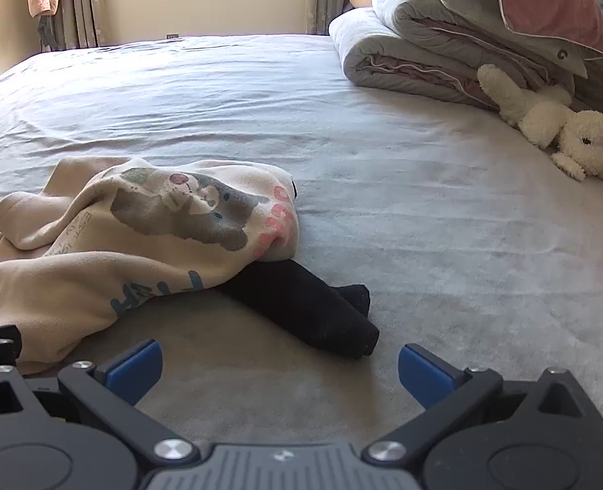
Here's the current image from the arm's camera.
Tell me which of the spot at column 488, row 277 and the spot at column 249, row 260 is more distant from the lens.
spot at column 488, row 277
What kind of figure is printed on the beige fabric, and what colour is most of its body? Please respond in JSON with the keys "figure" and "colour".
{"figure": "cartoon animal", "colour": "grey"}
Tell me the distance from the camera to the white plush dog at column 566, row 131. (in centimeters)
51.2
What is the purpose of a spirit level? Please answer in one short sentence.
A spirit level shows whether a surface is horizontal or vertical.
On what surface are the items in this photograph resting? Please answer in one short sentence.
The items are resting on a bed.
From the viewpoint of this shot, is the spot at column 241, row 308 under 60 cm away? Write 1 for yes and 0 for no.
1
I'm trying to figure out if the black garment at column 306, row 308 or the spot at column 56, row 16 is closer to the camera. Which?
black garment at column 306, row 308
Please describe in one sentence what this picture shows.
The picture shows a gripper with blue pads facing a bed with a printed beige cloth, a black fabric item, folded bedding and a pale plush toy.
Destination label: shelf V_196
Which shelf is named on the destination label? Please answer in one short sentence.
The destination label names shelf V_196.
